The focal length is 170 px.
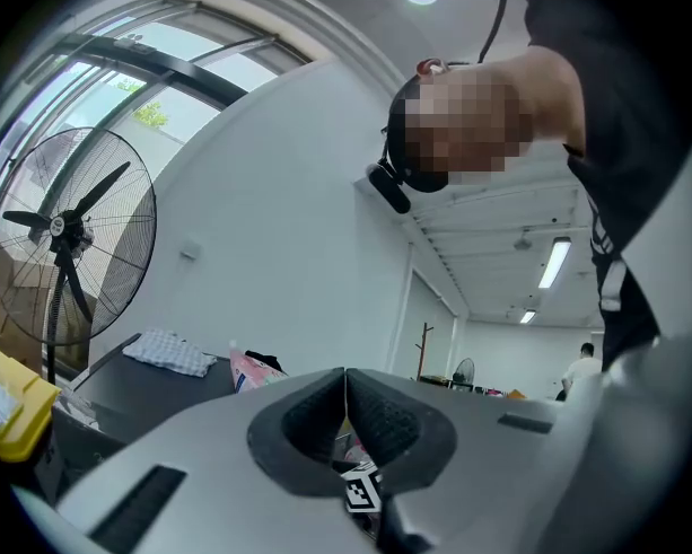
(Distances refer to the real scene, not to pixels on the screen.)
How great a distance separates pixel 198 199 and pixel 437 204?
2.500 metres

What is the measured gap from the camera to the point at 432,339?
3.676 meters

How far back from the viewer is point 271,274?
43.85 inches

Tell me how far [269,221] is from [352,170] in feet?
3.783

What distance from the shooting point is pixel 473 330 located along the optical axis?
5.662 m

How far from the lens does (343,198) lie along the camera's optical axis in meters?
1.596

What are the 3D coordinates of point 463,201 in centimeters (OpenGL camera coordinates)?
(146.0, 95.1, -178.8)

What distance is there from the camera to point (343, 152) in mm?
1615

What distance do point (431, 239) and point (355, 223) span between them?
5.935ft

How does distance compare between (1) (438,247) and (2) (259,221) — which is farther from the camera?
(1) (438,247)

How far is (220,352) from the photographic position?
0.855 m

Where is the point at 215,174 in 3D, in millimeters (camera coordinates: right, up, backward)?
(-838, 667, -840)

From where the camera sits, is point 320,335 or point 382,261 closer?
point 320,335

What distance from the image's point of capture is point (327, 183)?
146.5cm

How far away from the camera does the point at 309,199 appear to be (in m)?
1.335

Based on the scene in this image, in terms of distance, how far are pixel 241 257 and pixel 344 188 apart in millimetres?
1191

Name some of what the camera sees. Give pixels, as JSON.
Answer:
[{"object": "standing fan", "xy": [73, 253]}]

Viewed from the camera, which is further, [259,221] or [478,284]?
[478,284]
